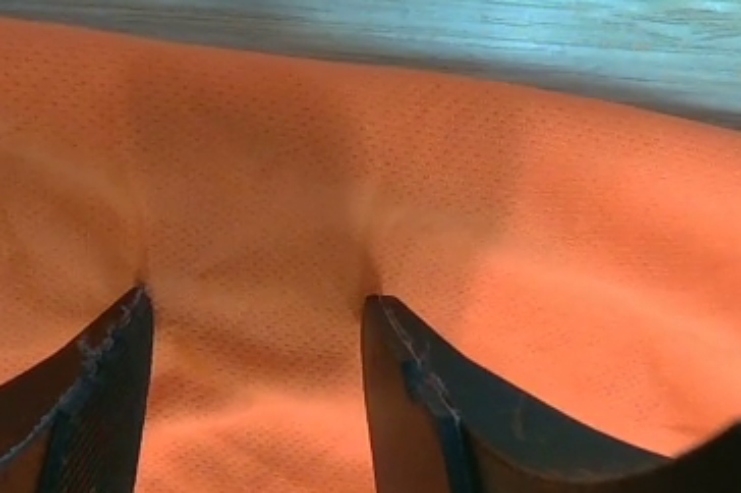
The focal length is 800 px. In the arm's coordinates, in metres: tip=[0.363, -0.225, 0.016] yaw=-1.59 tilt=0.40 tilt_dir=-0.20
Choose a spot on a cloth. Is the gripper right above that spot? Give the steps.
Cloth: at (676, 278)
Where the gripper would land: (260, 313)
Error right in the image ~ 0.079 m
Error up in the image ~ 0.006 m
Image right, in the arm's axes = (cos(yaw), sin(yaw)) = (cos(-1.59), sin(-1.59)) = (-0.019, -1.000)
Image up, in the arm's axes = (-sin(yaw), cos(yaw)) = (1.000, -0.019)
Move = error right * image right + error up * image up = 0.079 * (-0.019, -1.000) + 0.006 * (1.000, -0.019) = (0.004, -0.079) m
New position = tip + move = (0.363, -0.225) + (0.004, -0.079) = (0.367, -0.304) m
Distance to move = sqrt(0.004**2 + (-0.079)**2) = 0.079 m
Lined up (within 0.02 m)? 0.079 >= 0.02, so no
